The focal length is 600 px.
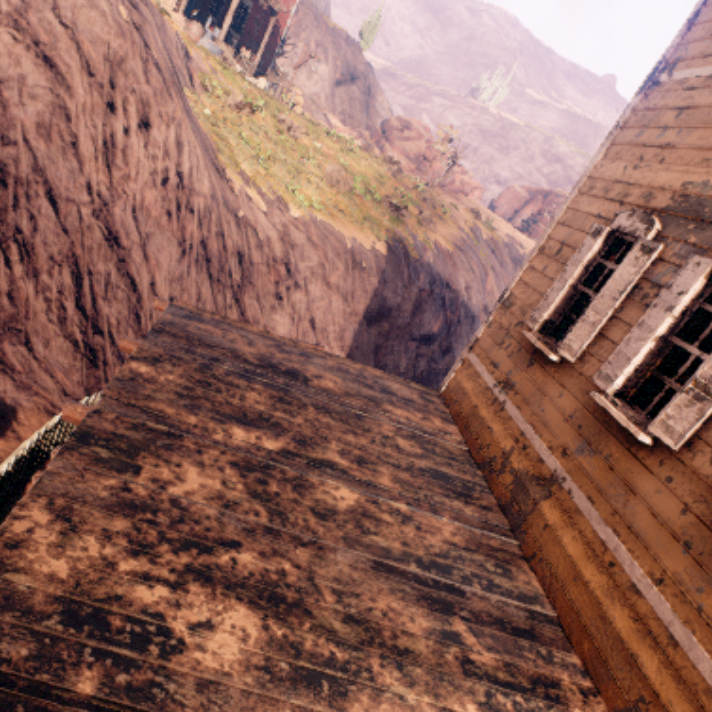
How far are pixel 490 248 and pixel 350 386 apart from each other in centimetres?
3021

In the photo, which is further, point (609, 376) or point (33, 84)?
point (33, 84)

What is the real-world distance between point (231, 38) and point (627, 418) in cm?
3093

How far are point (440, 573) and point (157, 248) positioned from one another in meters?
11.4

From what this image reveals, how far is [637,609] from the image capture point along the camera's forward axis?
15.2ft

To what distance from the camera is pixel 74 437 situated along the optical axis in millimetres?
4719

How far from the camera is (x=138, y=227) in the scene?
13.7 meters

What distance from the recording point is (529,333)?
806 centimetres

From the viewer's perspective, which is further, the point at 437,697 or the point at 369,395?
the point at 369,395

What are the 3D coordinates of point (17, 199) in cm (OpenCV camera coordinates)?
(-683, -314, 1175)

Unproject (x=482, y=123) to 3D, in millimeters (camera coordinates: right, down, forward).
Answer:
(15295, -29071, 85546)

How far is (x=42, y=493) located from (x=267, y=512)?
1.78 metres

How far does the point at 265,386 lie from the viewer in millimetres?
7384

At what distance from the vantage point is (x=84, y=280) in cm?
1255

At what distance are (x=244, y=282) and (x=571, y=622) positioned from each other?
13185mm

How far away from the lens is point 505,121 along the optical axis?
282 ft

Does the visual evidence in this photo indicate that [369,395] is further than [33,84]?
No

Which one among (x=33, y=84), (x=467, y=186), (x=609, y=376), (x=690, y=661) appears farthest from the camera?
(x=467, y=186)

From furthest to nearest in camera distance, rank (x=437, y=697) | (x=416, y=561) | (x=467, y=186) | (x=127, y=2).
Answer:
(x=467, y=186) > (x=127, y=2) > (x=416, y=561) > (x=437, y=697)

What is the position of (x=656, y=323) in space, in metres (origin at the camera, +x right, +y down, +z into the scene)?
(2.67, -0.24, 6.07)

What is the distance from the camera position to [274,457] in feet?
19.0

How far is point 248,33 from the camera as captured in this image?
34.1 metres

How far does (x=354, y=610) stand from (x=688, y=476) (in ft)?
8.97
